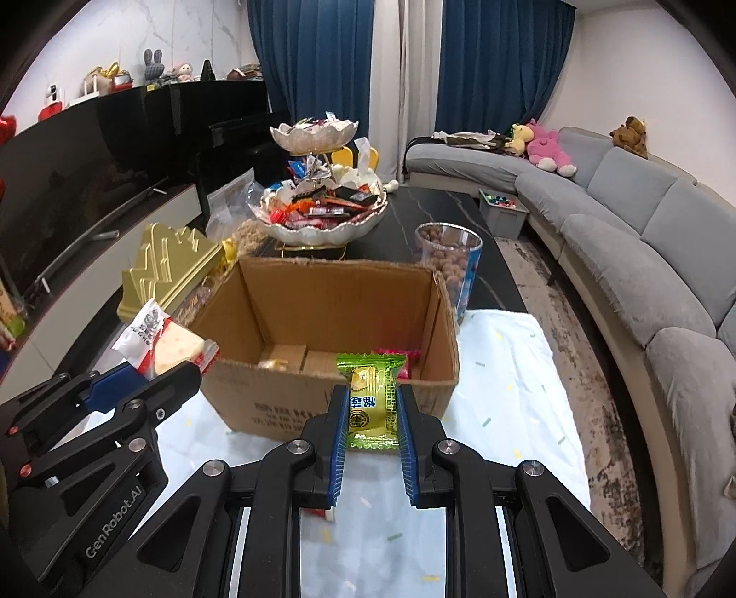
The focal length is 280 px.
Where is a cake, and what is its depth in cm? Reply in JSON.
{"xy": [161, 343], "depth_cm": 12.5}
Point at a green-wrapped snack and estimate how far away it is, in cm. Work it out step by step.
Pixel: (370, 405)
Edges: (369, 450), (371, 354)
Span in the image = sqrt((371 - 369)^2 + (450 - 354)^2) = 96 px
Real span: about 4.2 cm
Distance from the camera = focal length * real span / span in the image = 280 * 4.2 / 96 = 12.2 cm
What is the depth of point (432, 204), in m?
0.863
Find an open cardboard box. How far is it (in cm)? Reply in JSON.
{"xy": [287, 400], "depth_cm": 21.9}
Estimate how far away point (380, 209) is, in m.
0.533
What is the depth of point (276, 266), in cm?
30.7
